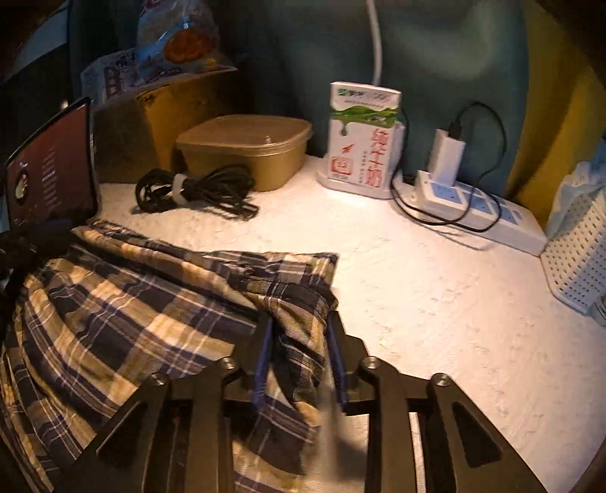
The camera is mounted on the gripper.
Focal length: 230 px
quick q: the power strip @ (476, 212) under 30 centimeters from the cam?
yep
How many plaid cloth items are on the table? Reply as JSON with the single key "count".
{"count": 1}
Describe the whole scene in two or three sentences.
A black two-jawed gripper is pinching a piece of checked fabric on a white tabletop. Behind it are a bundled black cable, a lidded plastic container, a cardboard box with a snack bag on top, a white and green carton, and a power strip with a plug in it. A device with a lit screen stands at the left, and a perforated white basket sits at the right edge.
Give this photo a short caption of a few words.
Gripper grasping plaid cloth on a table
